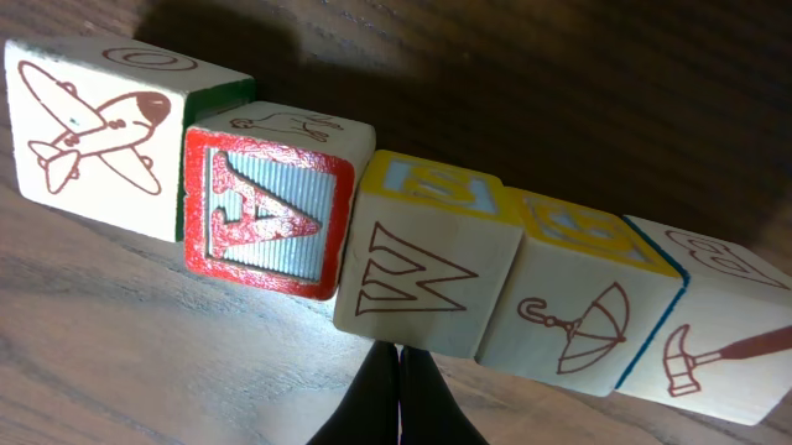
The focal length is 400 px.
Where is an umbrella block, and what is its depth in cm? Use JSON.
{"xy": [582, 310], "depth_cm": 7.3}
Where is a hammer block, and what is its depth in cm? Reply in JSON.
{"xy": [724, 346], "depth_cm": 7.5}
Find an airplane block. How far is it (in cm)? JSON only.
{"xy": [93, 129], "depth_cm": 6.4}
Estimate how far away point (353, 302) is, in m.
0.075
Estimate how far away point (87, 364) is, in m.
0.134
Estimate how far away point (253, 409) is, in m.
0.136
